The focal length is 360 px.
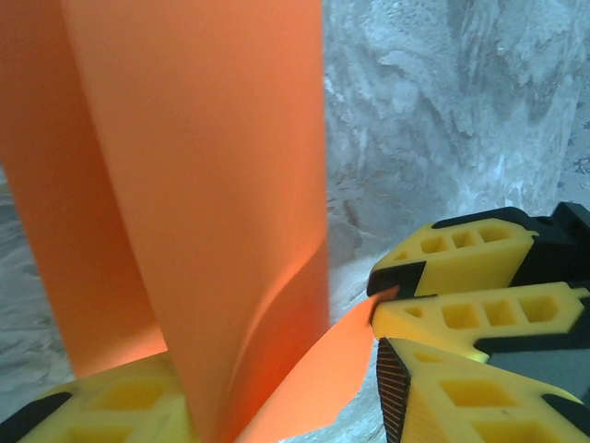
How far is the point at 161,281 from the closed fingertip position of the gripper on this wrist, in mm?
43

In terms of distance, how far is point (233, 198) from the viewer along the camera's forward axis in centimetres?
10.8

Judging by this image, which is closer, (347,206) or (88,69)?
(88,69)

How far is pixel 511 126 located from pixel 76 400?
33.4cm

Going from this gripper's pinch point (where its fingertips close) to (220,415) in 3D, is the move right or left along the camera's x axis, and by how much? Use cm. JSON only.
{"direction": "left", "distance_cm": 2.0}

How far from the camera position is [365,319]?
0.15 metres

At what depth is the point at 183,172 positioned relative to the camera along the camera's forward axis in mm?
95

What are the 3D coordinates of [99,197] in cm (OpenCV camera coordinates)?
(-4.6, -0.6, 8.3)

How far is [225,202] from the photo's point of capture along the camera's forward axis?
0.348ft

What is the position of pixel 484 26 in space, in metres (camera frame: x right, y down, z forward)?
(0.111, -0.118, 0.215)

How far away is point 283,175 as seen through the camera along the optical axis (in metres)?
0.12

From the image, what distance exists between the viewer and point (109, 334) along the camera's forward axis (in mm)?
92

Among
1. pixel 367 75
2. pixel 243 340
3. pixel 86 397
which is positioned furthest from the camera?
pixel 367 75

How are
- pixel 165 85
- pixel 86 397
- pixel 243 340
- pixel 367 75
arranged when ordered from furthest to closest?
pixel 367 75 → pixel 243 340 → pixel 165 85 → pixel 86 397

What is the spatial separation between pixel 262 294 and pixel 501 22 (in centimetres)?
23.9

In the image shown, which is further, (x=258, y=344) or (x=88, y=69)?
(x=258, y=344)

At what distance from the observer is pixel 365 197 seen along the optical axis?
16.4 centimetres

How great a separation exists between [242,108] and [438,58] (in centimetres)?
12.9

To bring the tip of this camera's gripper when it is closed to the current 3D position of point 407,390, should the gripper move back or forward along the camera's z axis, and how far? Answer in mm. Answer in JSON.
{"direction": "back", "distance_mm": 23}

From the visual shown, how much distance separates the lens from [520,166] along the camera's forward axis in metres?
0.34

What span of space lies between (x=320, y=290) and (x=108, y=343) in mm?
85

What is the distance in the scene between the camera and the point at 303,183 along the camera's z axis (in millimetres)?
131

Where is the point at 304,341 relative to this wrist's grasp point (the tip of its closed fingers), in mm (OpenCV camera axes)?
(1, 14, 55)

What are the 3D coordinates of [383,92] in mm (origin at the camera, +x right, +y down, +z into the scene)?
(37, -56, 157)

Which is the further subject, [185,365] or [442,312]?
[442,312]

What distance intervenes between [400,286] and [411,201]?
2.49 inches
